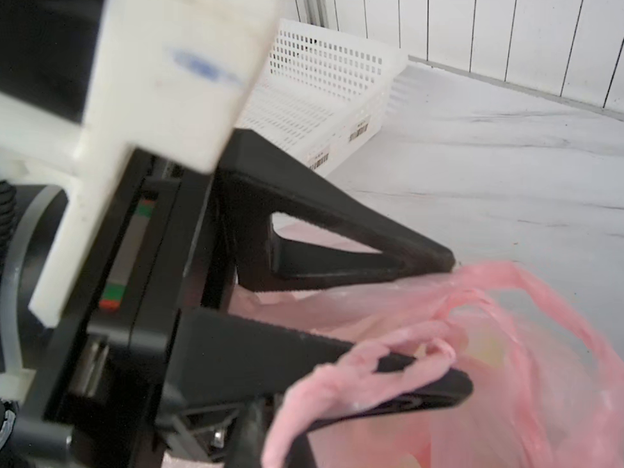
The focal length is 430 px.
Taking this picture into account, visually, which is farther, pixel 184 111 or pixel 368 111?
pixel 368 111

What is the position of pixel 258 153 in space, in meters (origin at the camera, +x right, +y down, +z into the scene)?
(-0.017, -0.023, 0.128)

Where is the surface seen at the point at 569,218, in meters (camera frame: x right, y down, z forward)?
(0.264, -0.018, 0.480)

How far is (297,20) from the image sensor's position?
839mm

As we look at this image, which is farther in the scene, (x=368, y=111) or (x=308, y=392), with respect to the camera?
(x=368, y=111)

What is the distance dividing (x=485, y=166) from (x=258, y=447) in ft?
1.72

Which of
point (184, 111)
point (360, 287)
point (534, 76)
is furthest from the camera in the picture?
point (534, 76)

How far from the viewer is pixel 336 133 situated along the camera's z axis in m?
0.51

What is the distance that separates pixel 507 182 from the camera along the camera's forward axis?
1.718 feet

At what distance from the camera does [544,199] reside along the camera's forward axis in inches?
19.67

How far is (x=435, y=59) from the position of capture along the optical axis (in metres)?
0.74

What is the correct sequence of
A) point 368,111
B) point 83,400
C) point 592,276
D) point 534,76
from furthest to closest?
point 534,76
point 368,111
point 592,276
point 83,400

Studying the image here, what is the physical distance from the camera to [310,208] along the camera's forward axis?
5.13 inches

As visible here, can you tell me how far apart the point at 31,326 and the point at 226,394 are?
0.194 feet

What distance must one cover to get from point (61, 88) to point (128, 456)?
0.08 metres

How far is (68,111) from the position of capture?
0.06 metres

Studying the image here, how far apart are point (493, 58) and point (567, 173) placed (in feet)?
0.79

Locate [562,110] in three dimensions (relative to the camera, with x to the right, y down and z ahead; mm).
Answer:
(323, -153, 583)

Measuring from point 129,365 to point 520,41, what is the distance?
685 mm

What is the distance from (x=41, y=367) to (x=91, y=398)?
1.2cm

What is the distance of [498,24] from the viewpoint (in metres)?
0.63

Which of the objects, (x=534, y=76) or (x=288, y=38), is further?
(x=288, y=38)

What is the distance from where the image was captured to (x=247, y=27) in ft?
0.17
